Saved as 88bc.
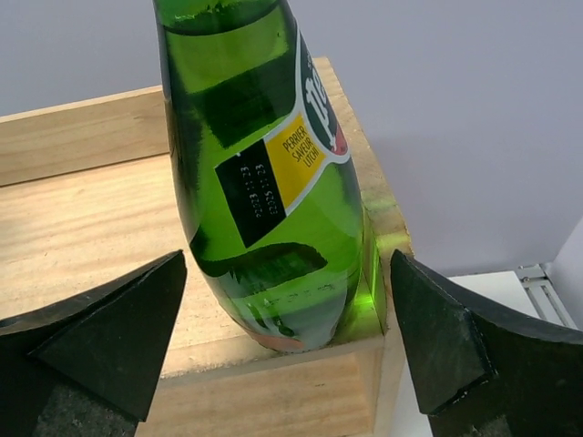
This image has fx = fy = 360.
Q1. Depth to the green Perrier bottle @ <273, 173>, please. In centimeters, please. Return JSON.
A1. {"value_cm": 10.0}

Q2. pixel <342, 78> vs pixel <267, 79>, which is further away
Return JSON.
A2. {"value": "pixel <342, 78>"}

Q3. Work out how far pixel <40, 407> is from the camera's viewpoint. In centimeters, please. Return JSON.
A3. {"value_cm": 7.1}

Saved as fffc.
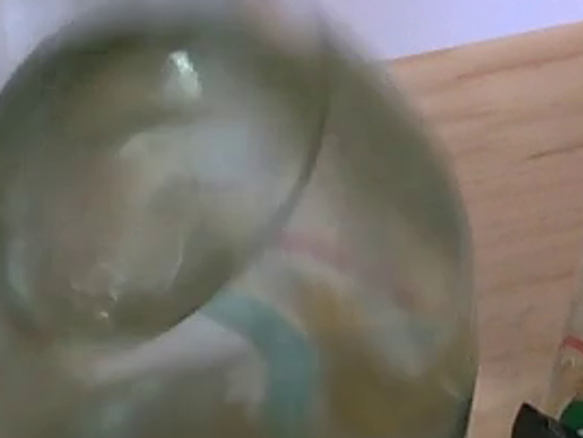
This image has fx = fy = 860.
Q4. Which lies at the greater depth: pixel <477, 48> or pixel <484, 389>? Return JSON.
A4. {"value": "pixel <477, 48>"}

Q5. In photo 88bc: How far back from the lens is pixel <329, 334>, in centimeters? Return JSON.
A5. {"value_cm": 15.7}

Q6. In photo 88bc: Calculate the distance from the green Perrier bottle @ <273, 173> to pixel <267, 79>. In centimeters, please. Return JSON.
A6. {"value_cm": 2.5}

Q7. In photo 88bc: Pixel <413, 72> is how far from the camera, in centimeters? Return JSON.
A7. {"value_cm": 38.5}

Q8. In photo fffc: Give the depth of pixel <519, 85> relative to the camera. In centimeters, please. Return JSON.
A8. {"value_cm": 26.9}

